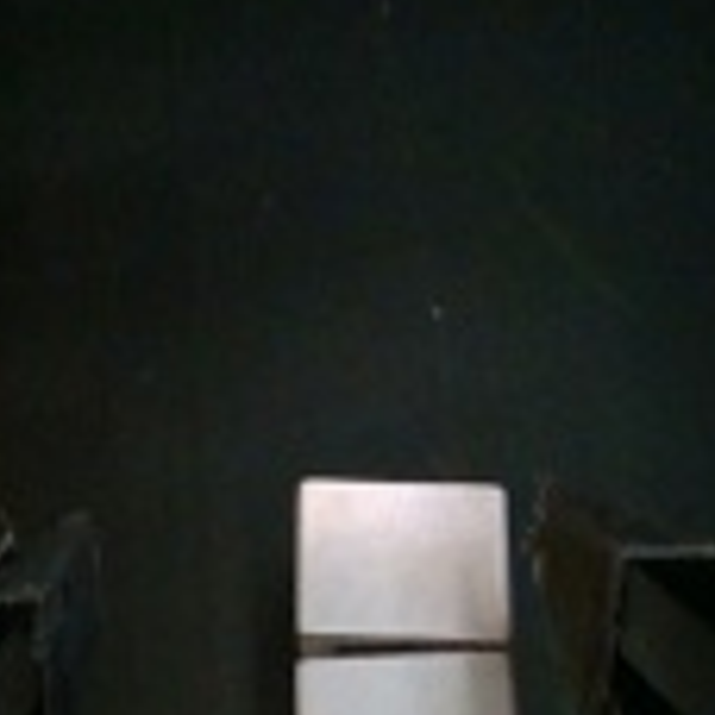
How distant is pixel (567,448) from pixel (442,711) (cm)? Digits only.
6.6

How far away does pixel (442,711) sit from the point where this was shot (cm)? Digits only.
15.4

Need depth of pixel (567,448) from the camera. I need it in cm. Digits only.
20.6

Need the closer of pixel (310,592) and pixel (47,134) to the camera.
pixel (310,592)

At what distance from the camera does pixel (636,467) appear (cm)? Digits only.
20.5

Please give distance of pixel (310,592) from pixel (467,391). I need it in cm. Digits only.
6.4

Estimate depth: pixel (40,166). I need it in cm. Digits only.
22.7

